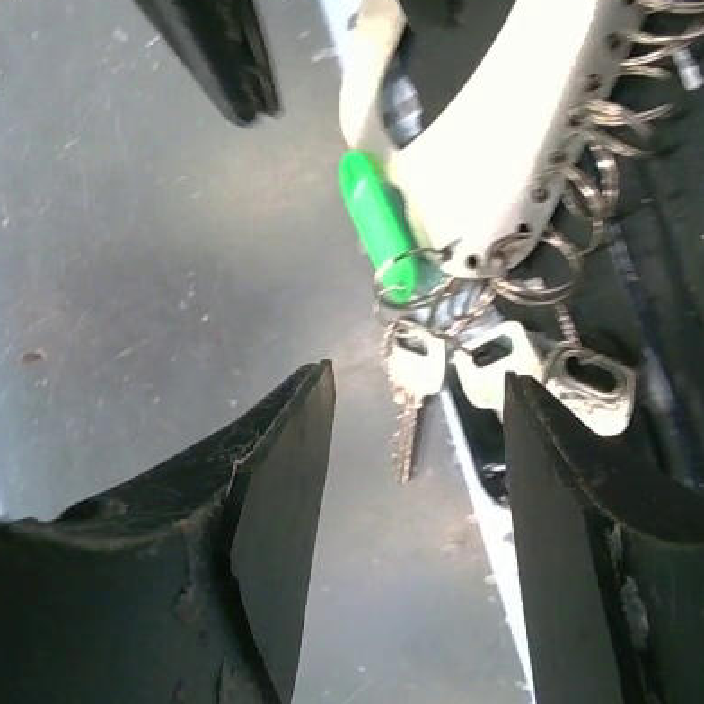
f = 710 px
To reach the silver key near (503, 349), does the green key near (379, 223) need to go left or right, judging by the image?
=> right
To get the silver key near (503, 349) onto the green key near (379, 223), is the required image direction down or up?
=> up
